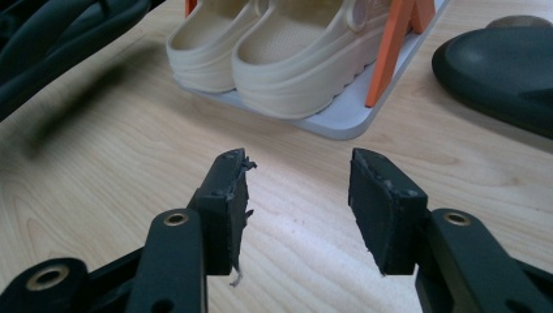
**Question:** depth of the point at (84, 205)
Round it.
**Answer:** Approx. 26 cm

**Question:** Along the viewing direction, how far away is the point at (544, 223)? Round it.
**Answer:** Approx. 16 cm

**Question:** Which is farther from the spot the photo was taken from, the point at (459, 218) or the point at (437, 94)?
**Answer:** The point at (437, 94)

